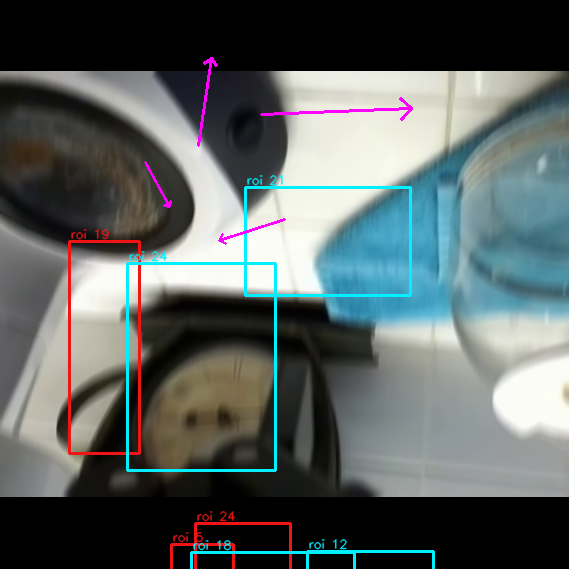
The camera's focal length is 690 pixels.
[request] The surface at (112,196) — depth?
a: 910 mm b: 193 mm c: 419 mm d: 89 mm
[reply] c
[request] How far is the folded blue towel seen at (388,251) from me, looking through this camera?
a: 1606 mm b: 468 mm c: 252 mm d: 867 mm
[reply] b
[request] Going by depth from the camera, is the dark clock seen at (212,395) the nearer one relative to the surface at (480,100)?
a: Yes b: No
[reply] b
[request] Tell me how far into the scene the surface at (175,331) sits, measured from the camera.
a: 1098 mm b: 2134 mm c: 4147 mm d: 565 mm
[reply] d
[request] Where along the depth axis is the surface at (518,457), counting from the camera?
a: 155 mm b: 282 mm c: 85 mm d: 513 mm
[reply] d
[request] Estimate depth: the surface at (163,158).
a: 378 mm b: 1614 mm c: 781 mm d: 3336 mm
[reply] a
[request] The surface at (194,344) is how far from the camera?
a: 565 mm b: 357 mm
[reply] a
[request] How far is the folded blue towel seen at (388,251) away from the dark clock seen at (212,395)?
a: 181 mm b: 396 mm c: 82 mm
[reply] a
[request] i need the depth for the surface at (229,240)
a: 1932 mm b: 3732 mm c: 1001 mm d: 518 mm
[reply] d
